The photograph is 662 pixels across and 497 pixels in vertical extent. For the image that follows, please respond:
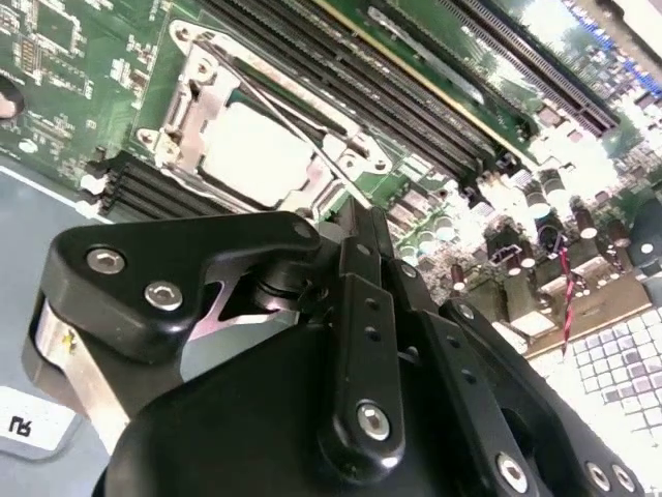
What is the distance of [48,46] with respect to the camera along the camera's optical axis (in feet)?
0.549

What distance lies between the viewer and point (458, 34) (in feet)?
0.456

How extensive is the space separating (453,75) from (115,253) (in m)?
0.115

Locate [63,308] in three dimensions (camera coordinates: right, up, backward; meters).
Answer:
(-0.046, -0.011, -0.071)

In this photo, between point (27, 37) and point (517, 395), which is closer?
point (517, 395)

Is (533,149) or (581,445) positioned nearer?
(581,445)

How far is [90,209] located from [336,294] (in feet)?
0.560

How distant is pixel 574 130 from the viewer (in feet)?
0.513

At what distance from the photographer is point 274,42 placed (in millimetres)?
147

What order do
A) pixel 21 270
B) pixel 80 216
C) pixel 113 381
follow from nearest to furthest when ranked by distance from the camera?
pixel 113 381
pixel 21 270
pixel 80 216

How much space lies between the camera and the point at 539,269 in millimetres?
205

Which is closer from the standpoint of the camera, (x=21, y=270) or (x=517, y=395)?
(x=517, y=395)

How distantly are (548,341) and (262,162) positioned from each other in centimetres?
16.1

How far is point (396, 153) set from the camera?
0.177m

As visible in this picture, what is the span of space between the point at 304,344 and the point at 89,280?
0.130 ft

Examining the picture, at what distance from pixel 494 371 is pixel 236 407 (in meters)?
0.068

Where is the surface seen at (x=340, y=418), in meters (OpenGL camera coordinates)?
(0.002, -0.025, -0.060)

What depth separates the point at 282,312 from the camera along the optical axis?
0.110 meters

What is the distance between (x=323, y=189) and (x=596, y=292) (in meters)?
0.136

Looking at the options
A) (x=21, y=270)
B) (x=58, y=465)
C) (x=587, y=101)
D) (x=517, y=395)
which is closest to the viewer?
(x=517, y=395)

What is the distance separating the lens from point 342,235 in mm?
128

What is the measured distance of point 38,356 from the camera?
3.12 inches

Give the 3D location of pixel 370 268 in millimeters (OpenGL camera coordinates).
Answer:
(11, -6, -109)
